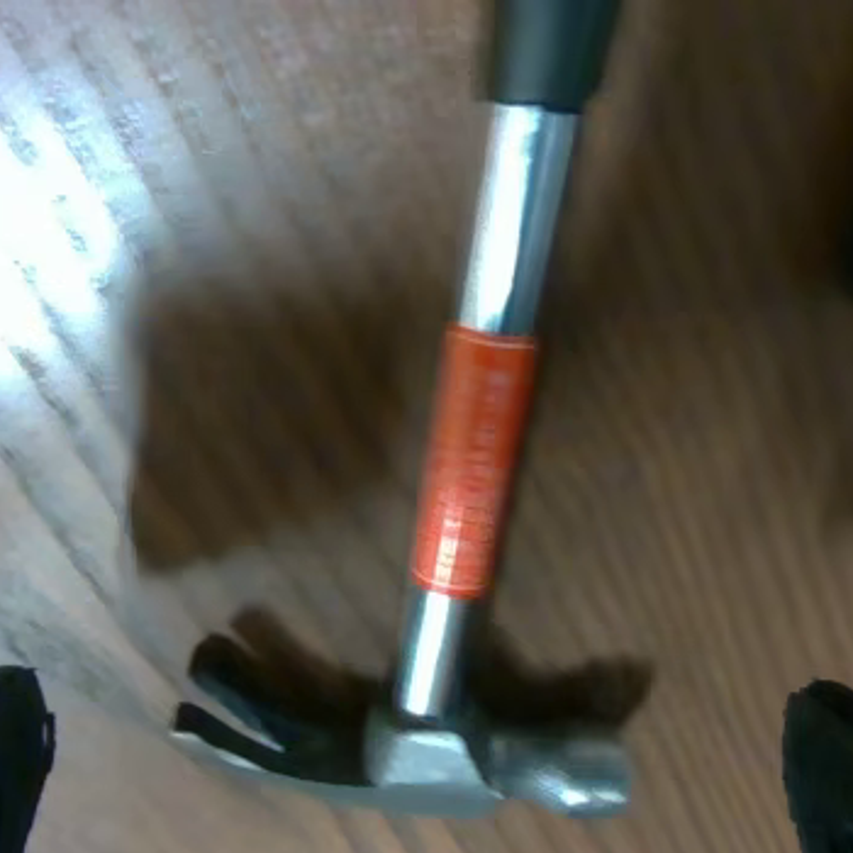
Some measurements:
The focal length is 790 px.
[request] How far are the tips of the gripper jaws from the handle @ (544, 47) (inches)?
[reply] about 3.0 inches
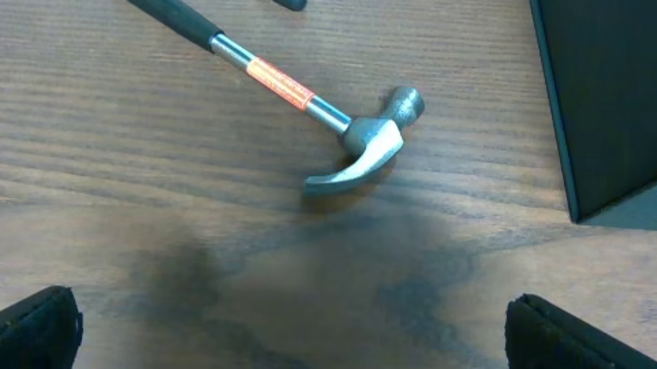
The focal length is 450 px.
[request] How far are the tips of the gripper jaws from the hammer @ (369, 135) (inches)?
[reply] about 4.0 inches
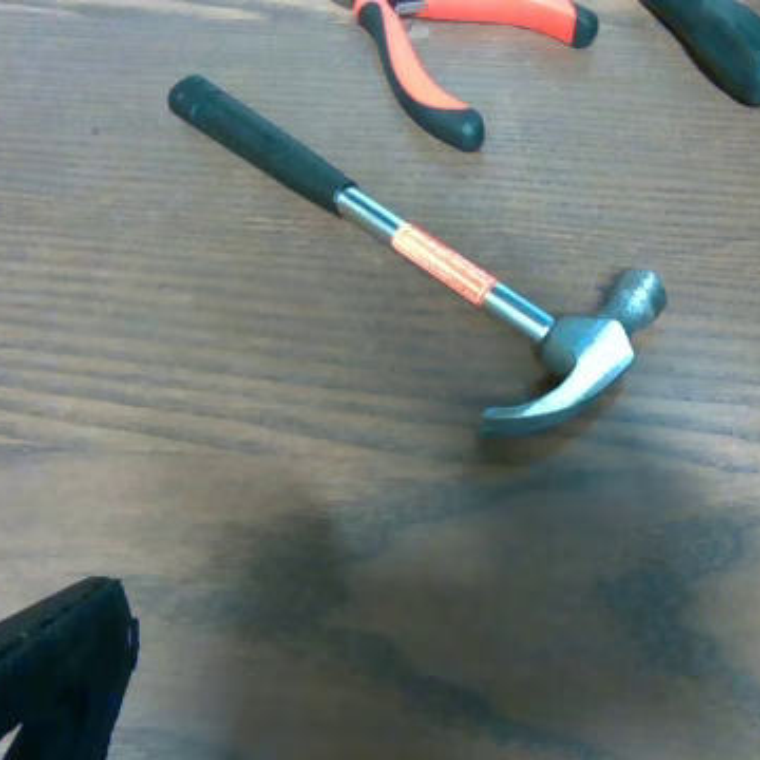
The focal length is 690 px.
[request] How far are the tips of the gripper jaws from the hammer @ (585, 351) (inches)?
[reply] about 4.0 inches
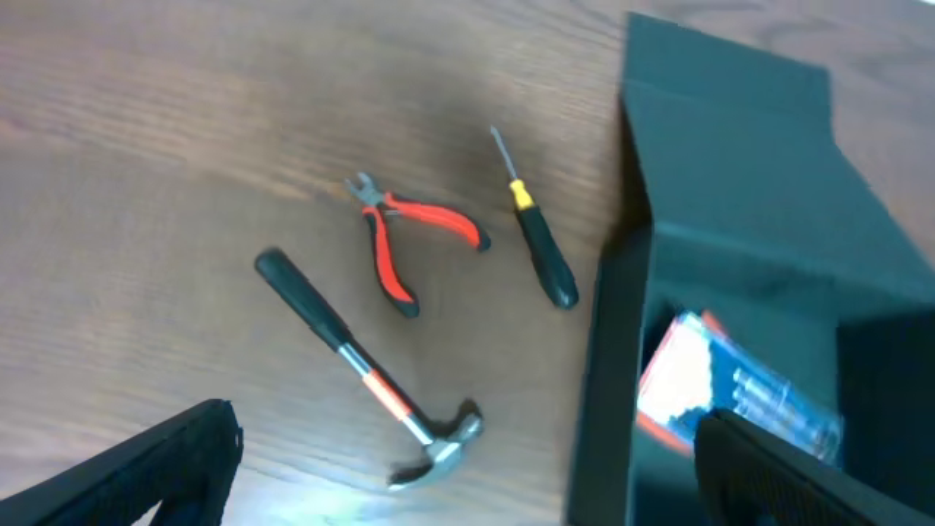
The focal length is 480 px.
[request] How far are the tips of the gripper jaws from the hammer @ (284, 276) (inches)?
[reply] about 9.6 inches
